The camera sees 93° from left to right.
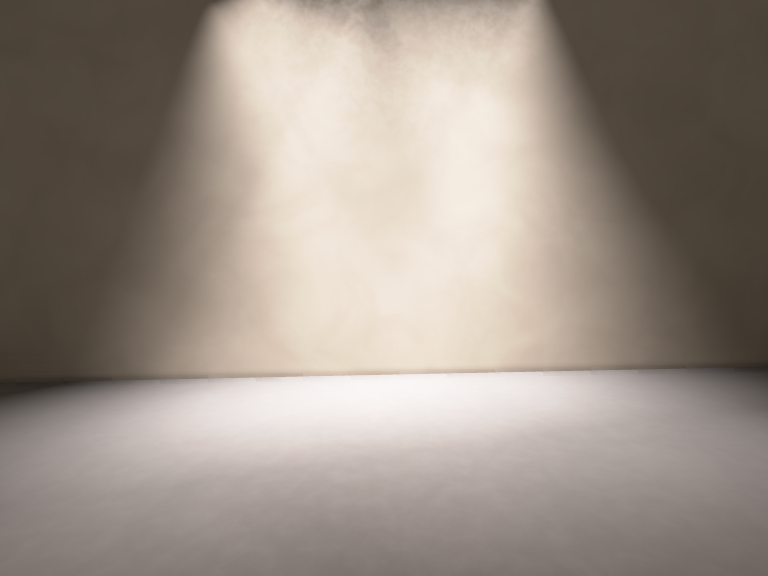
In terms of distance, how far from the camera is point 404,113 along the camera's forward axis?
177.0cm

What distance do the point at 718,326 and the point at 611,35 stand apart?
1500 millimetres

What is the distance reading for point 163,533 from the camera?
67.9 centimetres

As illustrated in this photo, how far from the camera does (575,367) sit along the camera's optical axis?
1776 millimetres

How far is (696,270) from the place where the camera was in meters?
1.756

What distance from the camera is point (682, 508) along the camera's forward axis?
0.712 metres

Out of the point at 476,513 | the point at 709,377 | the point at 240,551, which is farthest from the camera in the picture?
the point at 709,377

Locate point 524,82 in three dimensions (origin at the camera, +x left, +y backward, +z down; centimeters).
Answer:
(-68.2, -175.6, -99.7)

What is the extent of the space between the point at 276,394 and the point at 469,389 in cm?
81.0

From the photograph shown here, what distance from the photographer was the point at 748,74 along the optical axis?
1735 millimetres

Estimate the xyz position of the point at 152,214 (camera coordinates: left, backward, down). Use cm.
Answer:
(115.3, -180.3, -36.6)

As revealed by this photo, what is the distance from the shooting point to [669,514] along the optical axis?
695mm

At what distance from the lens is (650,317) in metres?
1.764

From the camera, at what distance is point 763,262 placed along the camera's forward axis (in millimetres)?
1749

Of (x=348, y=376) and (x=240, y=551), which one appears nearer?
(x=240, y=551)

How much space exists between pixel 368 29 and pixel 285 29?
40.7cm

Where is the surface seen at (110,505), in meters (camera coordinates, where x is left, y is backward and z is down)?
(0.582, -0.771, 0.463)

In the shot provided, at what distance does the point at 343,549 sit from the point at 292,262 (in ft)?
4.457

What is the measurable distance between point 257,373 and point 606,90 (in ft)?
7.205

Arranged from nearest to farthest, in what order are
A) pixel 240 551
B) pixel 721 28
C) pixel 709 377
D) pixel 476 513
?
pixel 240 551
pixel 476 513
pixel 709 377
pixel 721 28

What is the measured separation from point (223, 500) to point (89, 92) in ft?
6.828

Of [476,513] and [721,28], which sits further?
[721,28]
